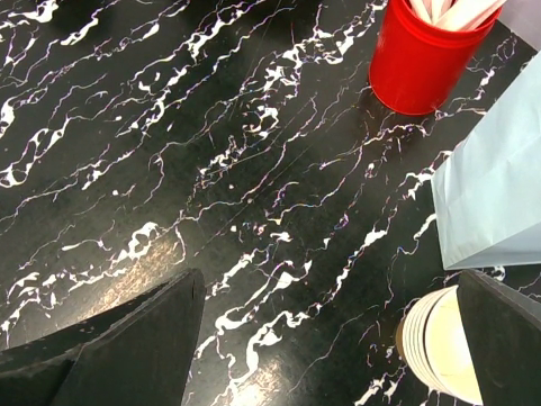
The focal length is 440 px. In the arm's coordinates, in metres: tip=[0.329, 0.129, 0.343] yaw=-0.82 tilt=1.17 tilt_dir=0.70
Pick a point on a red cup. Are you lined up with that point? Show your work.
Red cup: at (418, 61)
Spot straight below the gripper: (300, 331)
Offset right in the picture ≈ 0.112 m
Offset up in the picture ≈ 0.258 m
Picture right, in the arm's axes = (cos(yaw), sin(yaw)) = (cos(-0.82), sin(-0.82)) = (0.682, -0.731)
Picture up, in the arm's axes = (-sin(yaw), cos(yaw)) = (0.731, 0.682)
Move = offset right × picture right + offset up × picture up = 0.112 × (0.682, -0.731) + 0.258 × (0.731, 0.682) = (0.265, 0.094) m
New position = tip + move = (0.329, 0.129) + (0.265, 0.094) = (0.594, 0.223) m
Length of the move = √(0.265² + 0.094²) = 0.281 m
Lined up (within 0.02 m)? 0.281 ≥ 0.02, so no
